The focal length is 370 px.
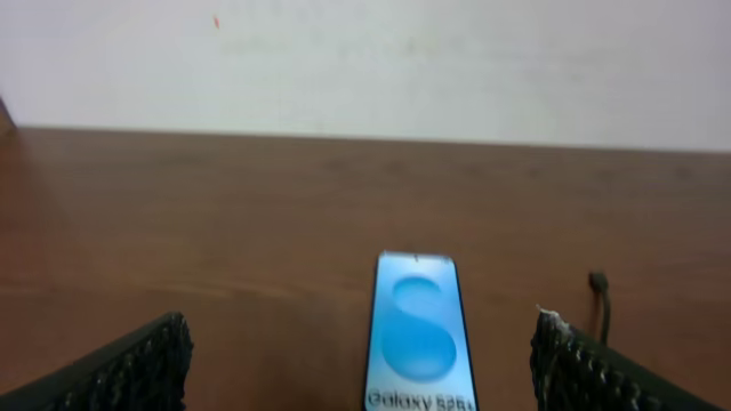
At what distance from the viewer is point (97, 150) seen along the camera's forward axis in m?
0.534

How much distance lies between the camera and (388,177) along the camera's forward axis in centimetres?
50.4

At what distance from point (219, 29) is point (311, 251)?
0.370 meters

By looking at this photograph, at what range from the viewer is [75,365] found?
6.6 centimetres

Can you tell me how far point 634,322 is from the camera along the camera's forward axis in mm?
311

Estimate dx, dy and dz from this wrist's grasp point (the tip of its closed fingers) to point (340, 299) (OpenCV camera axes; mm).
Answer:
(-23, 46, 223)

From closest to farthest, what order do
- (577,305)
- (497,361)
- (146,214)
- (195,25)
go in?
1. (497,361)
2. (577,305)
3. (146,214)
4. (195,25)

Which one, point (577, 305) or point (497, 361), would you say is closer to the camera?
point (497, 361)

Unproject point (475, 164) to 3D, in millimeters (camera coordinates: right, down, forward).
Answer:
(159, -61, 551)

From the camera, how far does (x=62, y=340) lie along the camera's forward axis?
27.2 cm

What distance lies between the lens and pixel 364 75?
0.561 metres

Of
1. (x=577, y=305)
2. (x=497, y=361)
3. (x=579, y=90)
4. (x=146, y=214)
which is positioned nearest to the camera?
(x=497, y=361)

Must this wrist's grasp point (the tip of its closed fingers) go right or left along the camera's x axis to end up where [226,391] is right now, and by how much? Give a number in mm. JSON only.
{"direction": "left", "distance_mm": 94}

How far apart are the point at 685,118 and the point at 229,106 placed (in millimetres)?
743

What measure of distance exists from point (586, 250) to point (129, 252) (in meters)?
0.462

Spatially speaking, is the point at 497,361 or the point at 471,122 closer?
the point at 497,361

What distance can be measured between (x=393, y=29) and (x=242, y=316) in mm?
434

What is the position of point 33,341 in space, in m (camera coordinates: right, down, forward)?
(-0.246, 0.100, 0.270)

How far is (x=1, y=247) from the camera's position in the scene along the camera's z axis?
0.353m

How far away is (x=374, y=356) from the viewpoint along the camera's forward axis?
0.873 feet

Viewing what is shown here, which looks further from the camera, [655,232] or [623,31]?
[623,31]

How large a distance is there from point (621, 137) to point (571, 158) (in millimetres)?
116

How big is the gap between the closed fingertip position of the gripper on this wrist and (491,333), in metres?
0.233

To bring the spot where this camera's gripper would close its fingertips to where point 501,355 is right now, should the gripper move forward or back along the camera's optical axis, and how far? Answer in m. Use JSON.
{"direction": "forward", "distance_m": 0.183}

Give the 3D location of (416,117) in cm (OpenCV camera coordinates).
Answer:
(7.6, -14.3, 59.6)

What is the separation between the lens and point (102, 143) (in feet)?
1.826

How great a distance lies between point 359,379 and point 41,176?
48.6cm
